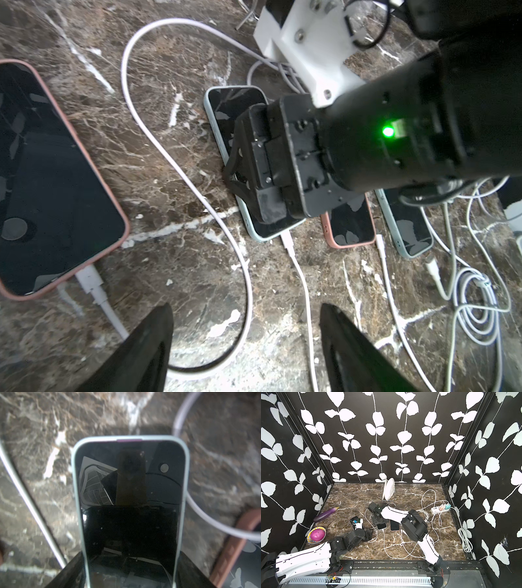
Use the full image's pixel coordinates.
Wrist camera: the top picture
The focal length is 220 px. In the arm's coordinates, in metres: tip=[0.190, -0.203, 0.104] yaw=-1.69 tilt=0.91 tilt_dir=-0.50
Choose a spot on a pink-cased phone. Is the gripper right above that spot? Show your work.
Pink-cased phone: at (22, 176)
Spot straight below the gripper: (195, 298)
Error right in the image ≈ -0.123 m
Error up in the image ≈ 0.073 m
Image right, in the arm's axes = (cos(yaw), sin(yaw)) = (cos(-1.69), sin(-1.69)) = (-0.119, -0.993)
Image up, in the arm's axes = (-sin(yaw), cos(yaw)) = (0.993, -0.119)
Move = error right · image right + error up · image up = -0.123 · (-0.119, -0.993) + 0.073 · (0.993, -0.119) = (0.087, 0.113) m
Goal = tip + move = (0.190, -0.203) + (0.087, 0.113) = (0.277, -0.090) m
Length of the move = √(0.087² + 0.113²) = 0.143 m
Lined up (within 0.02 m)? 0.143 ≥ 0.02, so no
